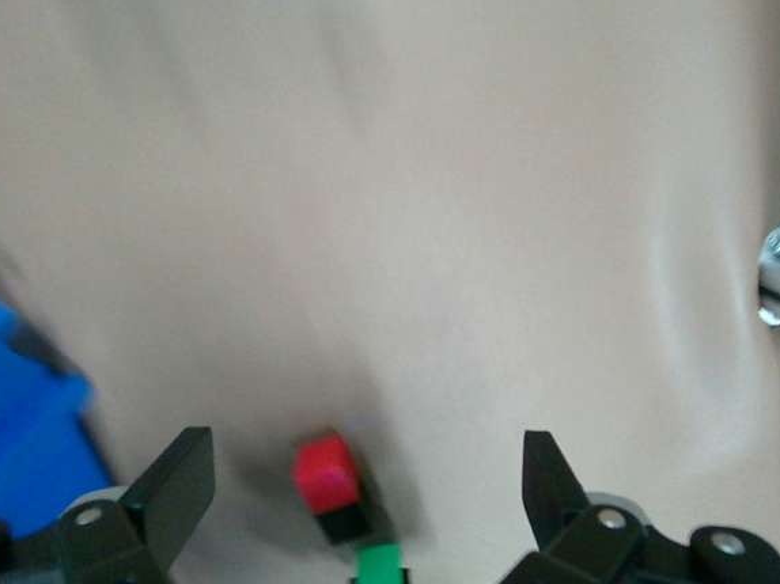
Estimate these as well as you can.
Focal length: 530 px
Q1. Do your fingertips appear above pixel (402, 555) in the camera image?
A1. Yes

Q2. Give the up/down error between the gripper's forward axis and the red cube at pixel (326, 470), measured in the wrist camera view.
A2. Down 10.3 cm

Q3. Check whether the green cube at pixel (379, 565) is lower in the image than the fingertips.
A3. Yes

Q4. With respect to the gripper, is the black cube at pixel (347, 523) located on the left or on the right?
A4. Left

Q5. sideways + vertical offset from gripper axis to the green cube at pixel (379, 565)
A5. Left 0.9 cm, down 20.6 cm

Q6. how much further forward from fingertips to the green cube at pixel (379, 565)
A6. 24.5 cm

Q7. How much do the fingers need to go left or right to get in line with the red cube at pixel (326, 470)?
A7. Left 4.4 cm

